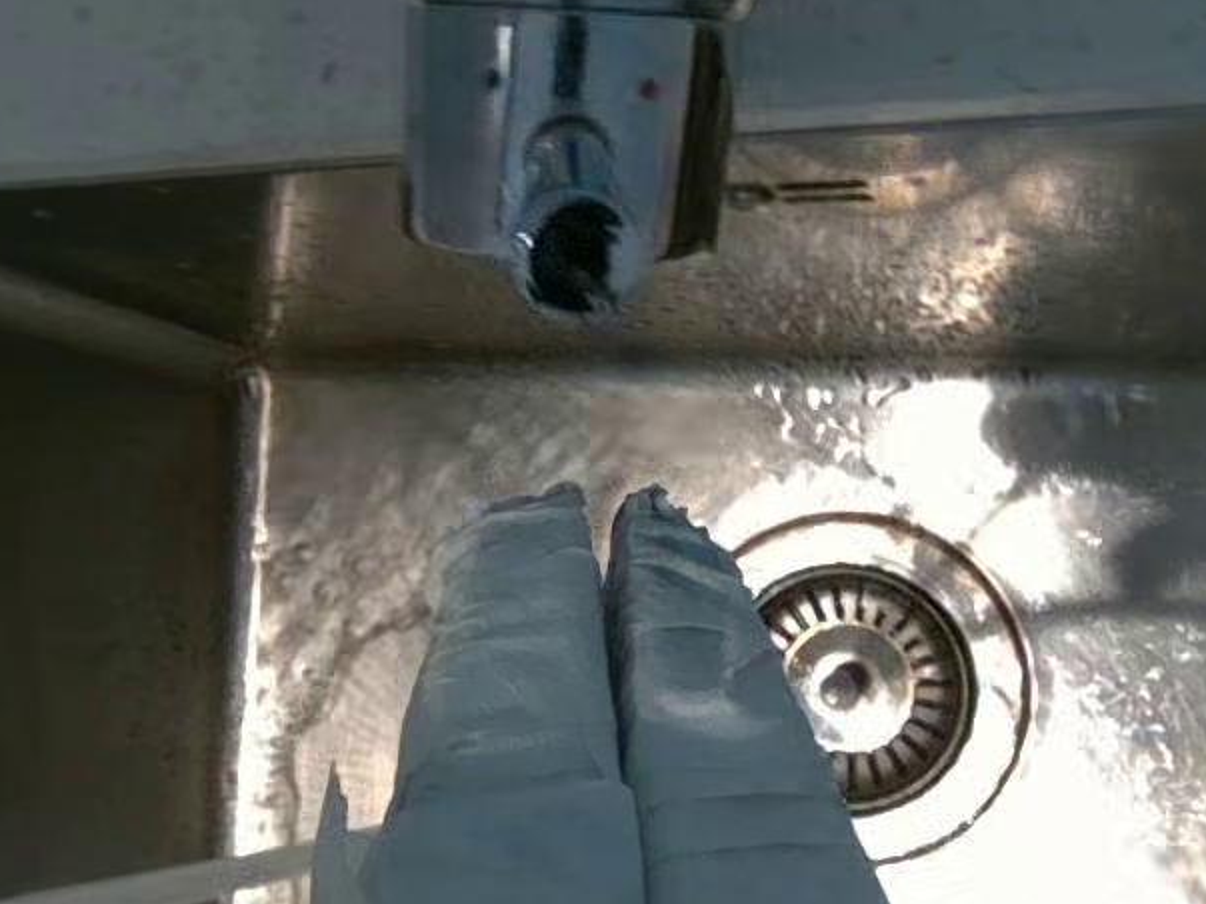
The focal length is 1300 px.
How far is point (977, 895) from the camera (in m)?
0.437
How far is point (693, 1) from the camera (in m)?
0.163
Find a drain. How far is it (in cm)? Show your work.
Location: (893, 623)
Edges: (840, 514), (977, 814)
Size in the image = √((977 - 840)² + (814 - 514)²) = 330 px
Physical size ≈ 11.2 cm
Depth = focal length · physical size / size in the image = 1300 · 11.2 / 330 = 44.1 cm
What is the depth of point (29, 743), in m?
0.425
